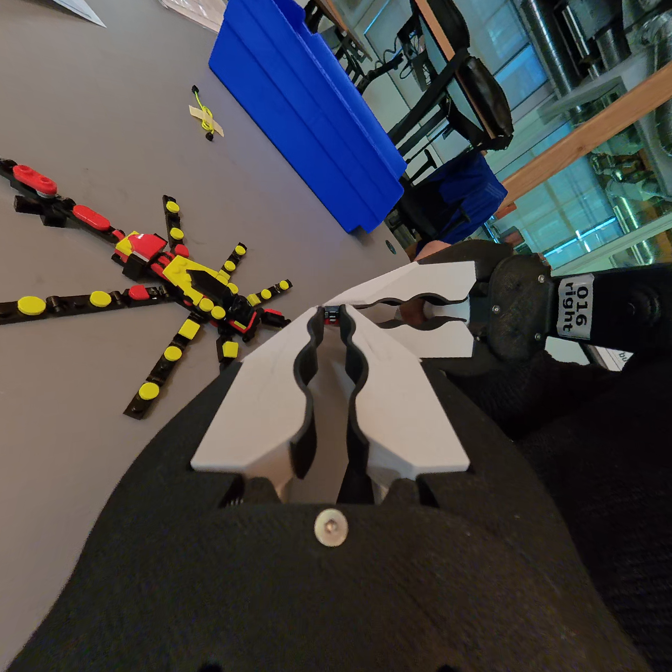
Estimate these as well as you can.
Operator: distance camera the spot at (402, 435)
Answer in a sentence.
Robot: From where the picture was taken, the spot at (402, 435) is about 7.1 centimetres away.
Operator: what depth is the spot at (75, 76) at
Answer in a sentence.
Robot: The distance from the camera to the spot at (75, 76) comes out to 19.6 centimetres.
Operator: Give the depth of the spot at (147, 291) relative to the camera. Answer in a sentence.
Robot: The image puts the spot at (147, 291) at a depth of 15.6 centimetres.
